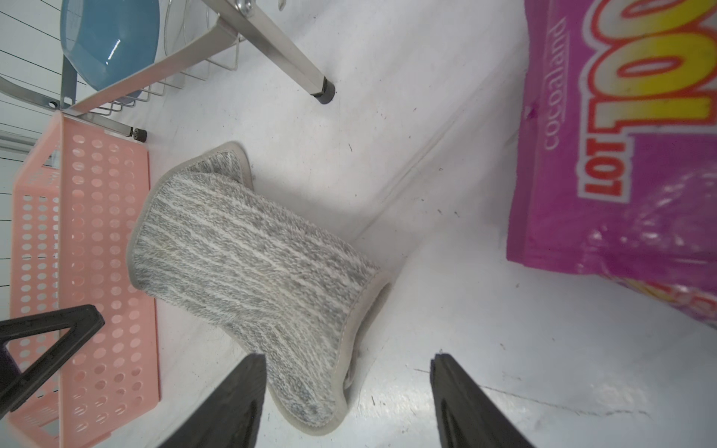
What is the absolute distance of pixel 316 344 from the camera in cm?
16.4

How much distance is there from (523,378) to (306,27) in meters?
0.273

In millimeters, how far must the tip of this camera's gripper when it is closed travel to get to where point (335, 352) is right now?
64

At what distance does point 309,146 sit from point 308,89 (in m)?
0.039

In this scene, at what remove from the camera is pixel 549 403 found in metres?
0.123

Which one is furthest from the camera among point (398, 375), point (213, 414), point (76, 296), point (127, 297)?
point (127, 297)

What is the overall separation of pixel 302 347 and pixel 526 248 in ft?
0.479

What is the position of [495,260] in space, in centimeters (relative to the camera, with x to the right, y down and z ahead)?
(8.0, 1.9, 13.7)

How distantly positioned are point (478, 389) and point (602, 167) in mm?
75

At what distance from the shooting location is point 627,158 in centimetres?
7.5

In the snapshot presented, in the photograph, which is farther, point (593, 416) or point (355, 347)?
point (355, 347)

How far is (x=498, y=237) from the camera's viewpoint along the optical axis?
0.448 feet

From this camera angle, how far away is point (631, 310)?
0.363ft

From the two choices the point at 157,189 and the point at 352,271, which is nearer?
the point at 352,271

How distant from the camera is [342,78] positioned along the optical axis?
0.628ft

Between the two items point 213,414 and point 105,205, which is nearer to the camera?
point 213,414

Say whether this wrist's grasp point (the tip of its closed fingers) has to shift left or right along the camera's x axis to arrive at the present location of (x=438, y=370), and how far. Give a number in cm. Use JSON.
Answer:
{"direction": "right", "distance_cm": 3.1}

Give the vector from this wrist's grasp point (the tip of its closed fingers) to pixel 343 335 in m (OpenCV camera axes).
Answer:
(-0.004, 0.010, 0.051)

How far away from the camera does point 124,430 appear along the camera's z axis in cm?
33.3

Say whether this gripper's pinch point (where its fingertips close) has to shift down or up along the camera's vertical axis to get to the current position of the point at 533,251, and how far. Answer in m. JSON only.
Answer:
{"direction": "up", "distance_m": 0.041}

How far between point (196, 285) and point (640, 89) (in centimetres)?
26.2

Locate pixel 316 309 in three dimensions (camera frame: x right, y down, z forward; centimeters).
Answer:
(-2.1, 5.0, 15.8)

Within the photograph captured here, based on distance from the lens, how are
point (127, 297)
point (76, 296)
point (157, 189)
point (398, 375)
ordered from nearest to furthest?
point (398, 375) → point (157, 189) → point (76, 296) → point (127, 297)

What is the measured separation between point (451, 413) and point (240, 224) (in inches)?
6.20

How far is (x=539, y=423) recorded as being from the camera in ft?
0.407

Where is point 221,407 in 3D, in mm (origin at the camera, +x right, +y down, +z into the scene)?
(-34, 46, 68)

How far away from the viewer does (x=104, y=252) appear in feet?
0.925
